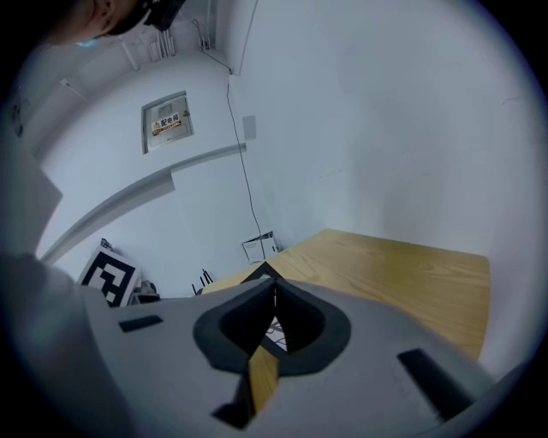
1. Compute the depth of point (355, 179) in camera coordinates. Round it.
Point (355, 179) sits about 38 cm away.
2. Give me the direct distance from point (344, 203) to point (235, 183). Round it.
Approximately 84 cm.
3. If you stretched a string from point (194, 248) straight to point (205, 237), how long would it be? Round it.
About 20 cm apart.
4. closest to cam between point (205, 237) and point (295, 245)?
The nearer one is point (295, 245).
5. For this photo, is point (210, 112) or point (344, 203) closer to the camera?
Point (344, 203) is closer to the camera.
